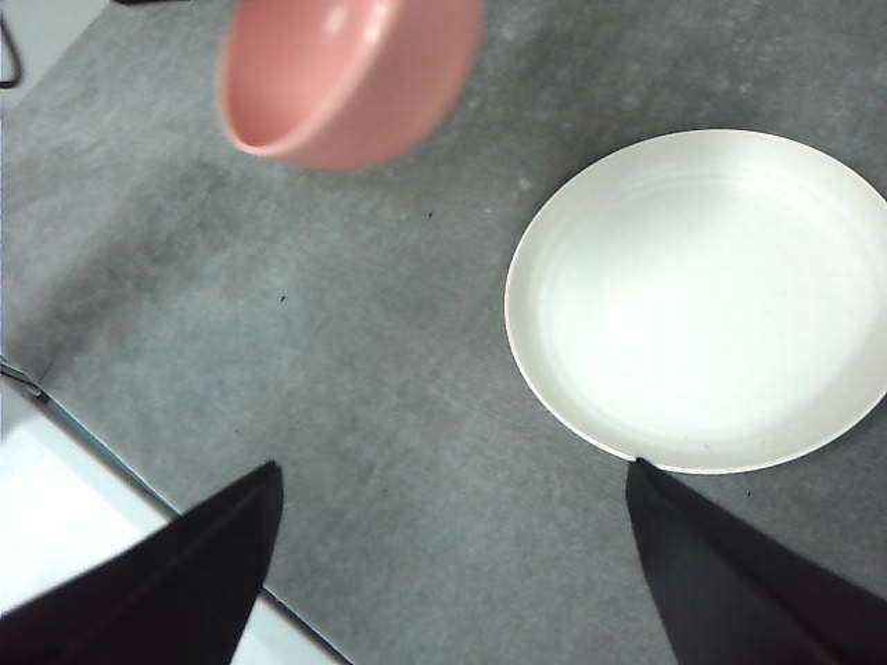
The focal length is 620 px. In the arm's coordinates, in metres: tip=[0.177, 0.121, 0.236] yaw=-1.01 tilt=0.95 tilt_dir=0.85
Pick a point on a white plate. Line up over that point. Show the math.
White plate: at (697, 287)
Going straight down, the gripper lands at: (616, 606)
Offset right in the picture ≈ 0.064 m
Offset up in the picture ≈ 0.159 m
Picture right, in the arm's axes = (cos(yaw), sin(yaw)) = (cos(-1.01), sin(-1.01)) = (0.532, -0.847)
Picture up, in the arm's axes = (-sin(yaw), cos(yaw)) = (0.847, 0.532)
Move = offset right · picture right + offset up · picture up = 0.064 · (0.532, -0.847) + 0.159 · (0.847, 0.532) = (0.169, 0.030) m
Target = tip + move = (0.177, 0.121) + (0.169, 0.030) = (0.346, 0.151) m
Distance to move = √(0.169² + 0.030²) = 0.172 m
Lined up already (within 0.02 m)? 0.172 ≥ 0.02, so no
